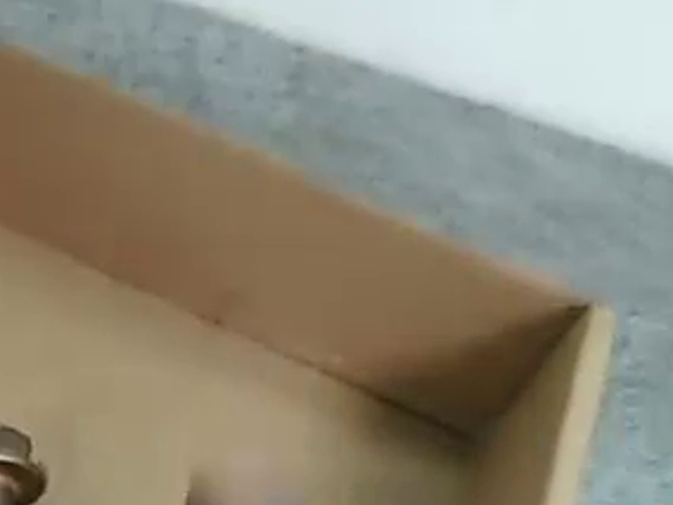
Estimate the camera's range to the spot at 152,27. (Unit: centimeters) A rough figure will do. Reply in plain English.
The range from the camera to the spot at 152,27 is 32 centimeters.
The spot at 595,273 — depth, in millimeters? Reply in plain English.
The spot at 595,273 is at a depth of 295 millimeters.
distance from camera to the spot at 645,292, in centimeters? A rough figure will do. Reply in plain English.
In this image, the depth of the spot at 645,292 is roughly 30 centimeters.
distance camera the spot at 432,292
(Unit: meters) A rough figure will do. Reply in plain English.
The camera sees the spot at 432,292 at a depth of 0.22 meters.
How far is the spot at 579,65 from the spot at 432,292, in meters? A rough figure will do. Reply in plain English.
Going straight from the spot at 579,65 to the spot at 432,292 covers 0.13 meters.
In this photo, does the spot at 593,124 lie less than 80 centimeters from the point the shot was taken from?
Yes
